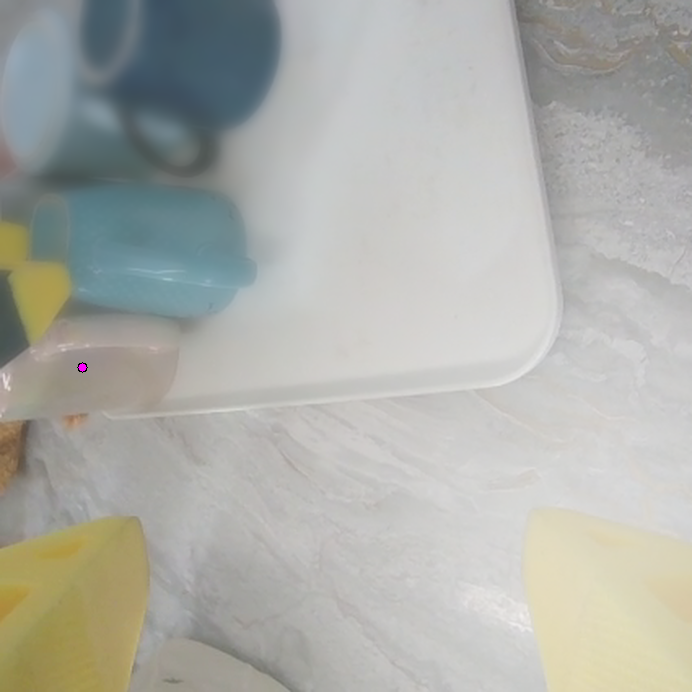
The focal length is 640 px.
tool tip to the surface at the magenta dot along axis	26.2 cm.
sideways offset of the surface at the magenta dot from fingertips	Left: 14.9 cm.
